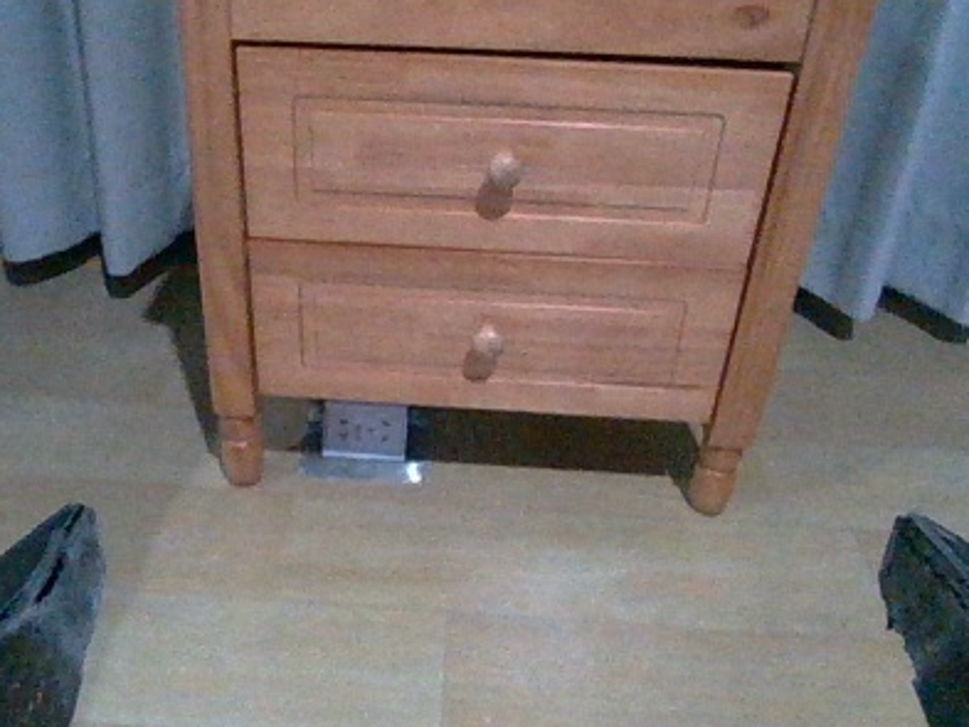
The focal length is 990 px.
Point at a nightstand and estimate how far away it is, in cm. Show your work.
Location: (208, 227)
Endpoints: (190, 149), (825, 189)
Apparent span = √((825 − 190)² + (189 − 149)²) = 636 px
True span ≈ 42.1 cm
Depth = focal length × true span / apparent span = 990 × 42.1 / 636 = 65.5 cm
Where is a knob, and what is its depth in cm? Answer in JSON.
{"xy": [504, 171], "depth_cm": 64.2}
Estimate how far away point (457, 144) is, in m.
0.646
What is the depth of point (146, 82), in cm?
93.2
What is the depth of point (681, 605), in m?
0.772
